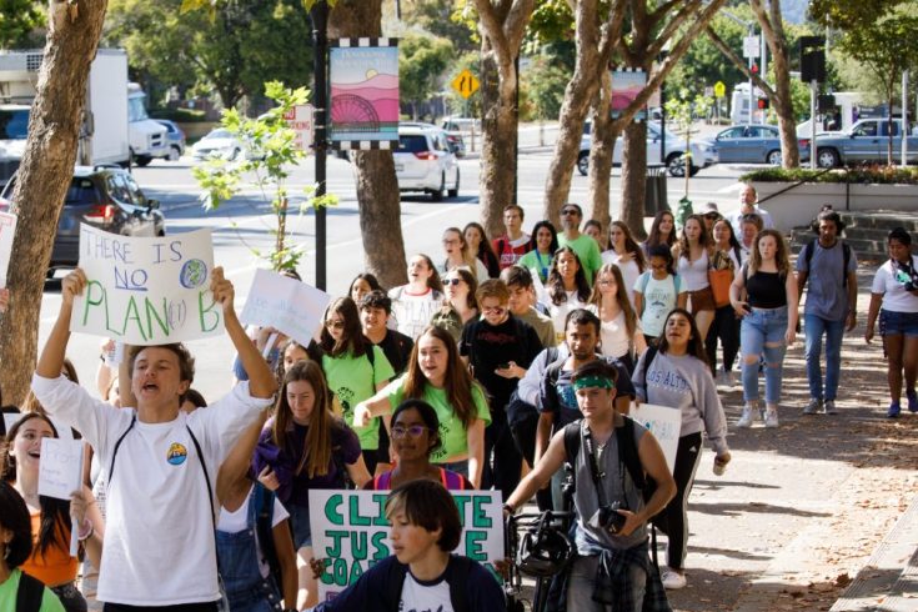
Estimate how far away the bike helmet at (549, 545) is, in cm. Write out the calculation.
Edges: (546, 512), (545, 577)
Actual size ≈ 29.8 cm
Apparent size = √((546 − 545)² + (577 − 512)²) = 65 px
Focal length ≈ 1800 px
Depth = focal length × actual size / apparent size = 1800 × 29.8 / 65 = 825.2 cm
